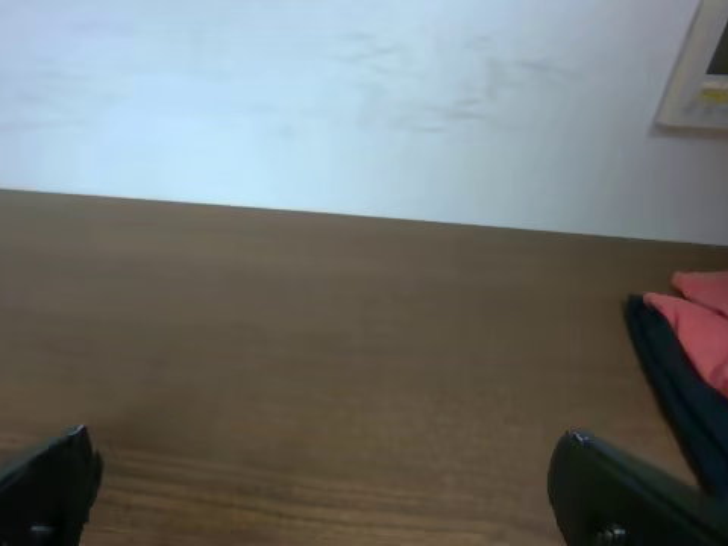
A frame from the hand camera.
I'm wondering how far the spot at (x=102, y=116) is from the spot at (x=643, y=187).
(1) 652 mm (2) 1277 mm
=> 1
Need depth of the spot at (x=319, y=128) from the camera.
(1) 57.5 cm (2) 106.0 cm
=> 1
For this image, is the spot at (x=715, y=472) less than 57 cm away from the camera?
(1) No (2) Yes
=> 2
